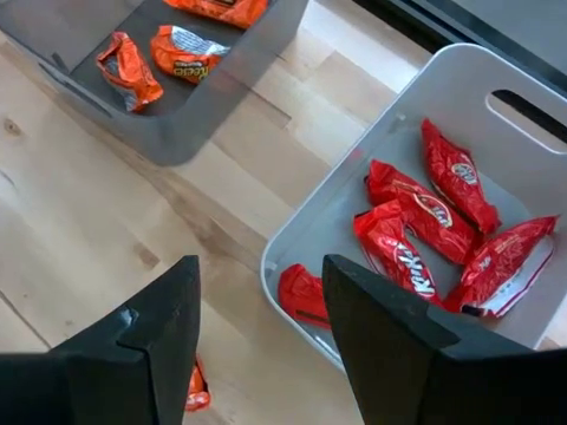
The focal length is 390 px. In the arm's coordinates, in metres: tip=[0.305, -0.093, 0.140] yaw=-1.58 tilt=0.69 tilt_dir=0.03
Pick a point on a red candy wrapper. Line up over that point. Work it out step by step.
Red candy wrapper: pixel (451, 167)
Where the gripper would land: (259, 312)
Gap right in the image ≈ 0.132 m
Gap up in the image ≈ 0.094 m
Image right, in the arm's axes = (cos(yaw), sin(yaw)) = (cos(-1.58), sin(-1.58)) = (-0.009, -1.000)
Image up, in the arm's axes = (-sin(yaw), cos(yaw)) = (1.000, -0.009)
Move = gap right · image right + gap up · image up = 0.132 · (-0.009, -1.000) + 0.094 · (1.000, -0.009) = (0.093, -0.133) m
Goal = tip + move = (0.305, -0.093) + (0.093, -0.133) = (0.398, -0.226) m
Distance to move = √(0.093² + (-0.133)²) = 0.162 m
Lined up to begin with (within 0.02 m)? 0.162 ≥ 0.02, so no
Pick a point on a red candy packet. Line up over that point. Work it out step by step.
Red candy packet: pixel (301, 296)
Where the gripper would land: (259, 312)
Gap right in the image ≈ 0.026 m
Gap up in the image ≈ 0.008 m
Image right, in the arm's axes = (cos(yaw), sin(yaw)) = (cos(-1.58), sin(-1.58)) = (-0.009, -1.000)
Image up, in the arm's axes = (-sin(yaw), cos(yaw)) = (1.000, -0.009)
Move = gap right · image right + gap up · image up = 0.026 · (-0.009, -1.000) + 0.008 · (1.000, -0.009) = (0.008, -0.026) m
Goal = tip + move = (0.305, -0.093) + (0.008, -0.026) = (0.313, -0.119) m
Distance to move = √(0.008² + (-0.026)²) = 0.027 m
Lined up to begin with (within 0.02 m)? 0.027 ≥ 0.02, so no
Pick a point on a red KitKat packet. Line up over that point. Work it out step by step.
Red KitKat packet: pixel (441, 228)
Where the gripper would land: (259, 312)
Gap right in the image ≈ 0.119 m
Gap up in the image ≈ 0.052 m
Image right, in the arm's axes = (cos(yaw), sin(yaw)) = (cos(-1.58), sin(-1.58)) = (-0.009, -1.000)
Image up, in the arm's axes = (-sin(yaw), cos(yaw)) = (1.000, -0.009)
Move = gap right · image right + gap up · image up = 0.119 · (-0.009, -1.000) + 0.052 · (1.000, -0.009) = (0.051, -0.119) m
Goal = tip + move = (0.305, -0.093) + (0.051, -0.119) = (0.356, -0.212) m
Distance to move = √(0.051² + (-0.119)²) = 0.129 m
Lined up to begin with (within 0.02 m)? 0.129 ≥ 0.02, so no
